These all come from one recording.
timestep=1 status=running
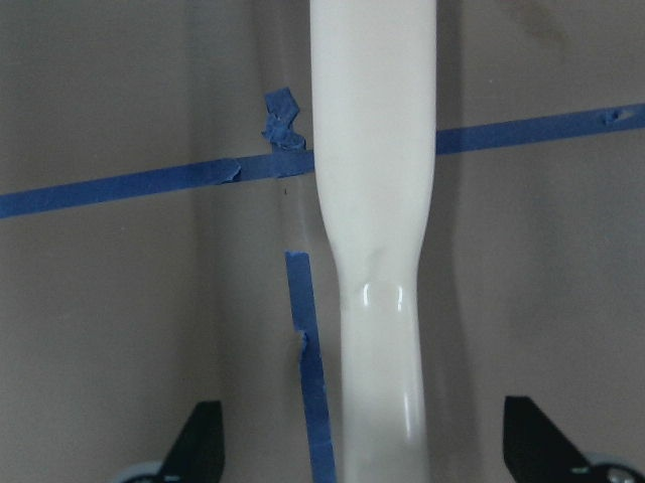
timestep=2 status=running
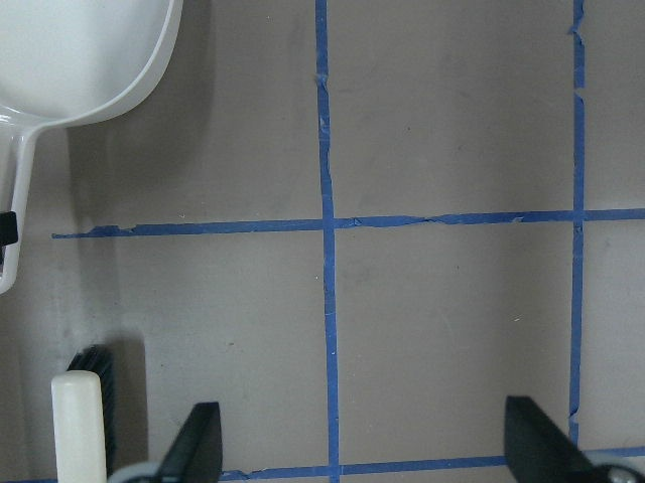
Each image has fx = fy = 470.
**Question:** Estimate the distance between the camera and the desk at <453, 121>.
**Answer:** 17.0 in

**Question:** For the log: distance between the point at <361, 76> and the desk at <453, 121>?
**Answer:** 3.7 in

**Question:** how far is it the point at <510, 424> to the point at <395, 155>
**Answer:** 12.6 in

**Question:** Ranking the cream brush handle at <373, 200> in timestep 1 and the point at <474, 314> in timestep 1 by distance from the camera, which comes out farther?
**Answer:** the point at <474, 314> in timestep 1

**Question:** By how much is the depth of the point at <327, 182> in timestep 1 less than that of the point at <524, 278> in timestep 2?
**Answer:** 11.7 in

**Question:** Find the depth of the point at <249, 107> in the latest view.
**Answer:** 16.6 in

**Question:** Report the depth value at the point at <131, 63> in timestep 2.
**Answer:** 16.3 in

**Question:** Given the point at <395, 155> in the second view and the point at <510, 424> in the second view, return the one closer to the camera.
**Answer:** the point at <510, 424> in the second view

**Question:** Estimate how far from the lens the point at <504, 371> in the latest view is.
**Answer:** 17.8 in

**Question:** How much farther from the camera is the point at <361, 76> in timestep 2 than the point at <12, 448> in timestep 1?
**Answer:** 8.8 in

